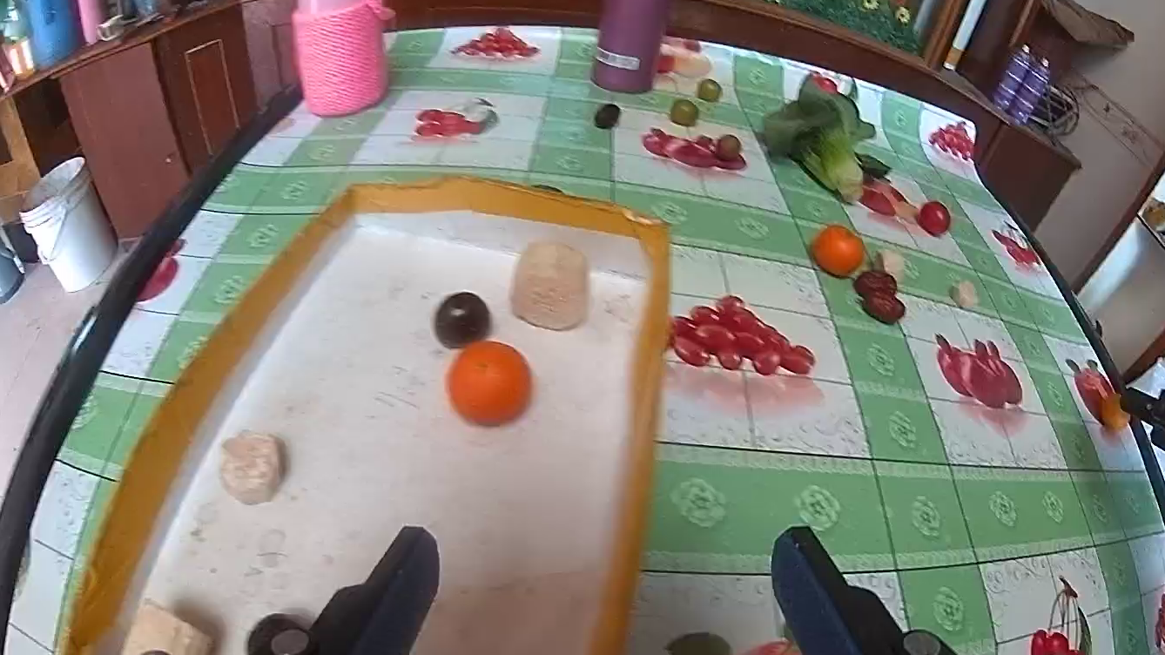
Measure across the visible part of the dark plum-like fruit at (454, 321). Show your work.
True size: about 2.7 cm
Opposite edges: (434, 329), (487, 308)
Apparent size = sqrt((487 - 434)^2 + (329 - 308)^2) = 57 px
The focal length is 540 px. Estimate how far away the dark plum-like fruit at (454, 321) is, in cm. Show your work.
Distance from the camera = focal length * true size / apparent size = 540 * 2.7 / 57 = 25.6 cm
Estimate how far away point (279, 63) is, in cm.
99.1
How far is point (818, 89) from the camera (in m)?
0.372
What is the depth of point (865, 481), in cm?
24.0
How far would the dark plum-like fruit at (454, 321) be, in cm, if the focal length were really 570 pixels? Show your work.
Distance from the camera = focal length * true size / apparent size = 570 * 2.7 / 57 = 27.0 cm
